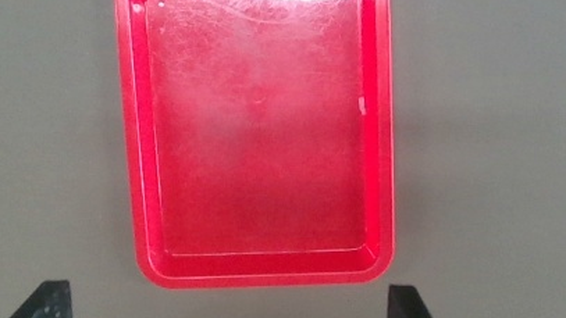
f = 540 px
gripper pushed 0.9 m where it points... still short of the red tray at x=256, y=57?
nope
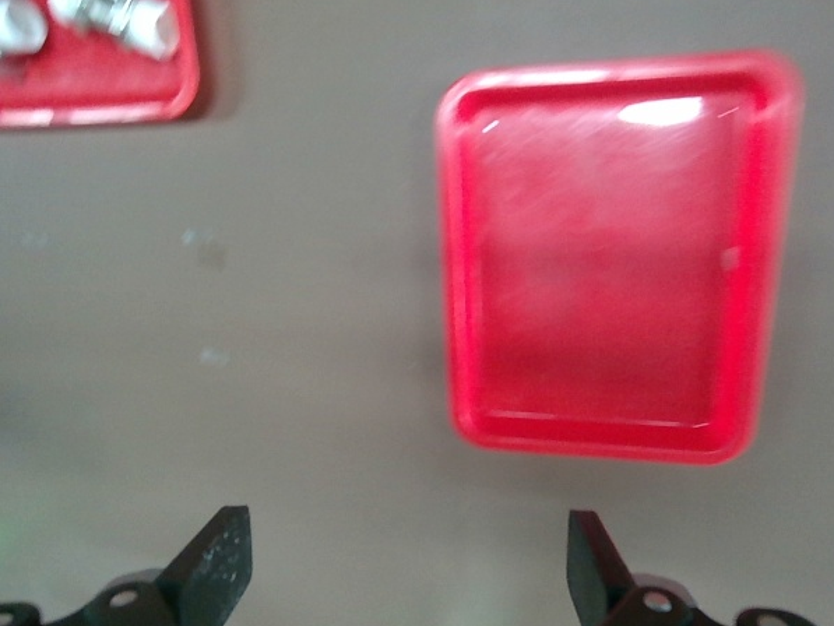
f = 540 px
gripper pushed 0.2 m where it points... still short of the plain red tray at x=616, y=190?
yep
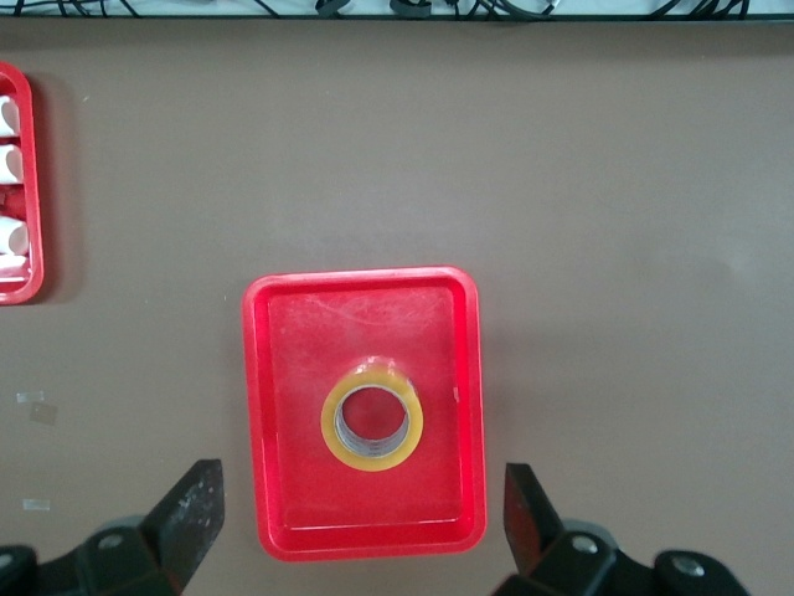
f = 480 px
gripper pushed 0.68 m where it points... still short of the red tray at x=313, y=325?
nope
